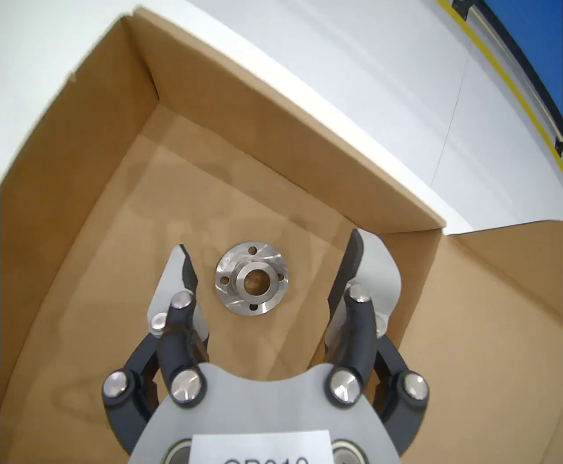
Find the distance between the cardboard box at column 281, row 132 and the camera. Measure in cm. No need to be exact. 11
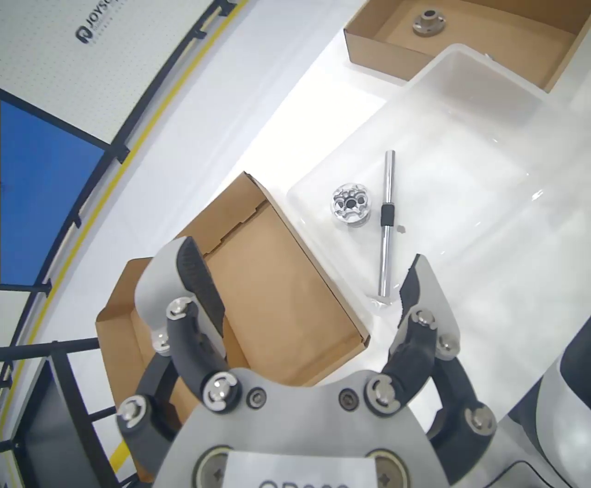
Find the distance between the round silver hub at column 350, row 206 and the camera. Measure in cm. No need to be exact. 30
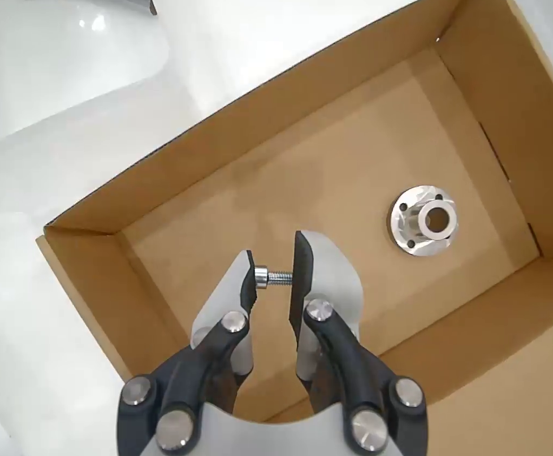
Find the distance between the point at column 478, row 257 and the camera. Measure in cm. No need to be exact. 20
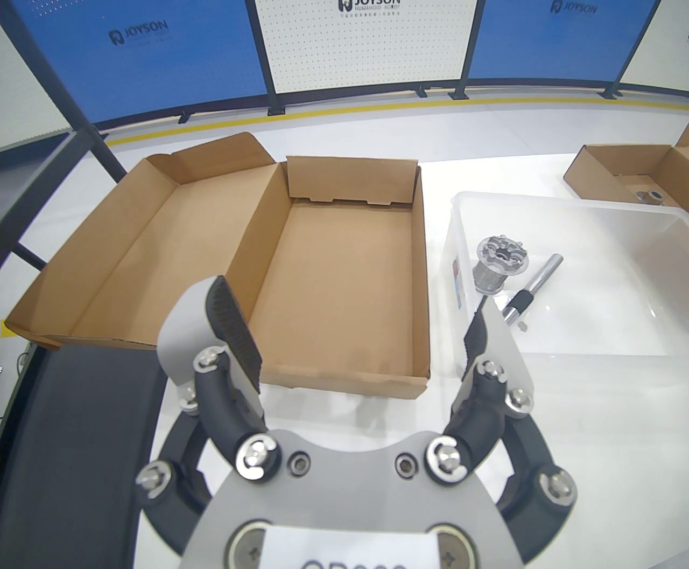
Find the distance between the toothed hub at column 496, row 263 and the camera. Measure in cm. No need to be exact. 29
